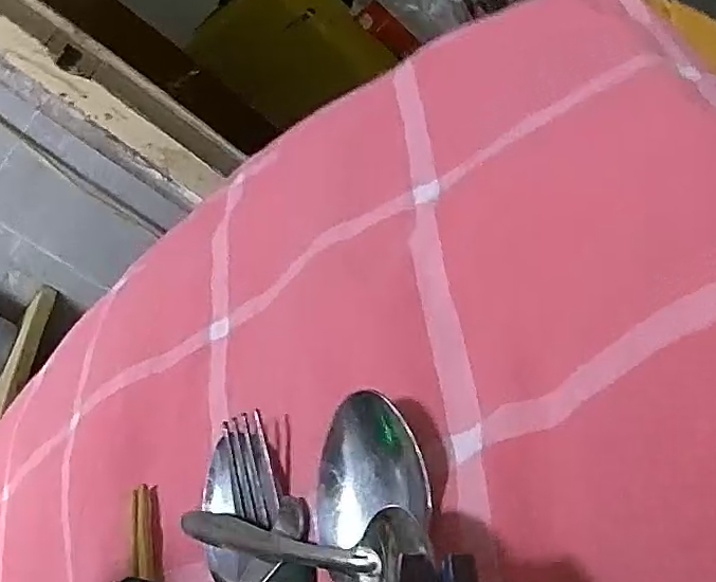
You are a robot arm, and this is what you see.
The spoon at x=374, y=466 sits 0.16 meters from the camera.
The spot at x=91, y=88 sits 0.55 meters from the camera.
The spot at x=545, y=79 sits 0.22 meters from the camera.
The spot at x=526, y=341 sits 0.16 meters from the camera.
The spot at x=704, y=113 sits 0.16 meters from the camera.
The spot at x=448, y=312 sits 0.19 meters from the camera.
